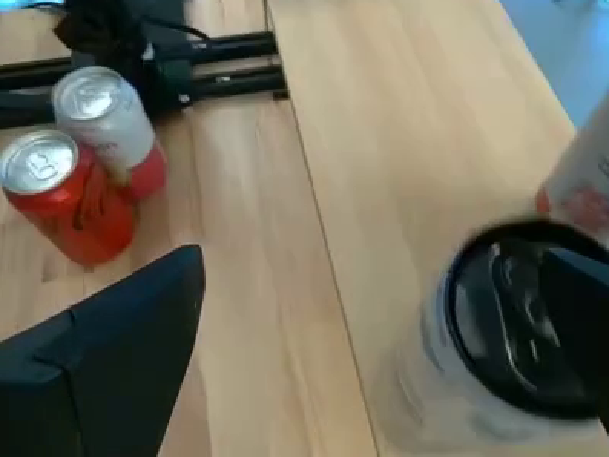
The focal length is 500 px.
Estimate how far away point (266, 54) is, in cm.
58.0
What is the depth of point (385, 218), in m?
0.314
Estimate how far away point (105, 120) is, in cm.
38.4
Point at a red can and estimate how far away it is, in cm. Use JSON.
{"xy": [57, 186], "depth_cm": 34.9}
